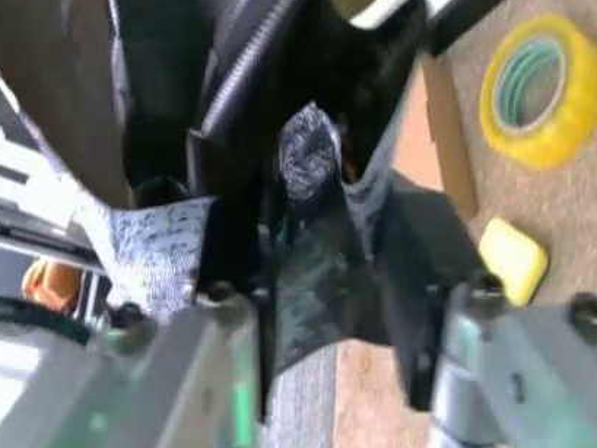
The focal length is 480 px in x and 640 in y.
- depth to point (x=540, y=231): 510 mm
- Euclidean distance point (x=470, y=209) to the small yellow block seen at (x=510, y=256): 86 mm
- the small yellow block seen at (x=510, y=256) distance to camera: 508 mm
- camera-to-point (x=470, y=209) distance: 584 mm
